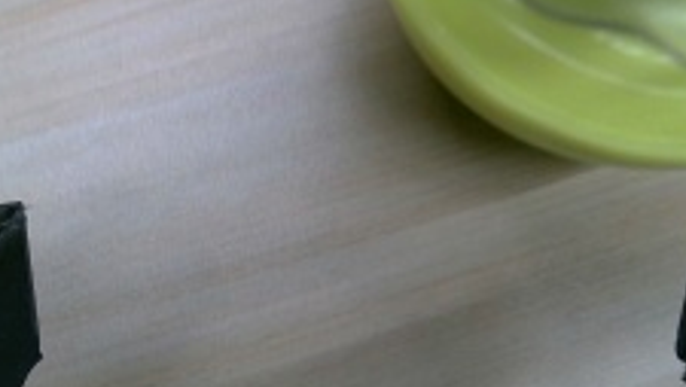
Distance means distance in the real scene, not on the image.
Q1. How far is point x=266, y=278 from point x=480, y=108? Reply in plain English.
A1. From point x=266, y=278 to point x=480, y=108 it is 5.2 cm.

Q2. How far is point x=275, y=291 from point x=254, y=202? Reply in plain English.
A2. From point x=275, y=291 to point x=254, y=202 it is 1.8 cm.

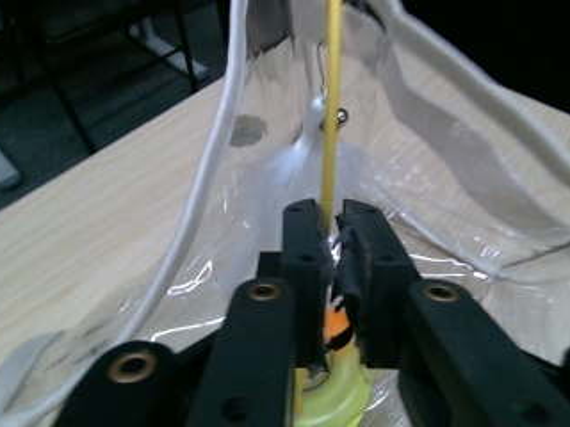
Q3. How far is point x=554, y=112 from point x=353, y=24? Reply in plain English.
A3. From point x=554, y=112 to point x=353, y=24 it is 33.4 cm.

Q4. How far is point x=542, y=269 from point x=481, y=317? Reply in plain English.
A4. From point x=542, y=269 to point x=481, y=317 it is 29.0 cm.

